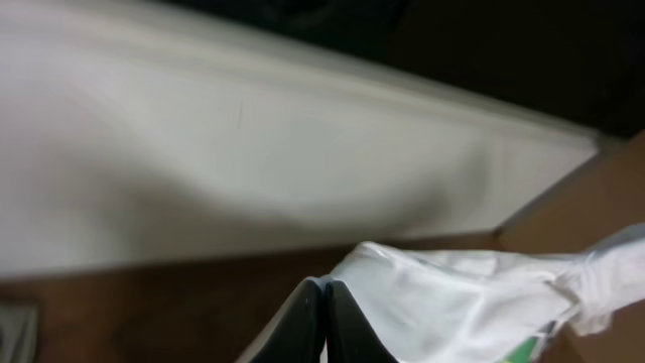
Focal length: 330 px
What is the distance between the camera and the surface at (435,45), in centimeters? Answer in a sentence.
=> It's roughly 38.3 centimetres from the lens.
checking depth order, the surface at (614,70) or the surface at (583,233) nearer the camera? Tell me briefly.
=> Going with the surface at (614,70).
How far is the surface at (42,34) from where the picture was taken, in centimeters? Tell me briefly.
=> 23.1 centimetres.
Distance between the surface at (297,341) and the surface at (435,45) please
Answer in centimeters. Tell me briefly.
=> Estimated: 39.8 centimetres.
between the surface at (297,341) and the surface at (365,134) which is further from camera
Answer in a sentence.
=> The surface at (365,134) is further.
